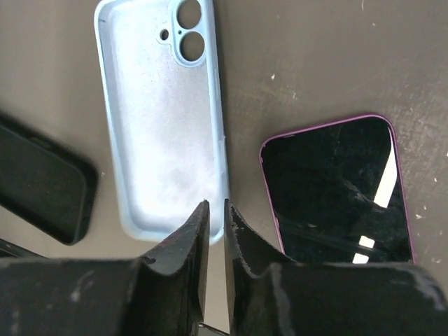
The light blue case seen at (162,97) within 4 cm of the fingers' ends? Answer yes or no. no
Does the end effector have to travel left to line up with the purple-edged phone? Answer yes or no. no
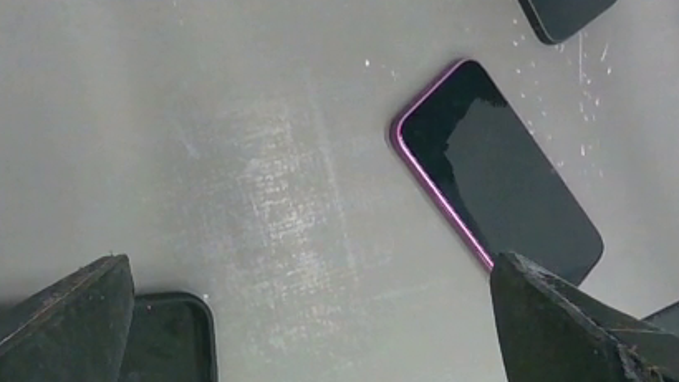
The phone seen at (459,138) within 10 cm of the fingers' ends? Answer yes or no. no
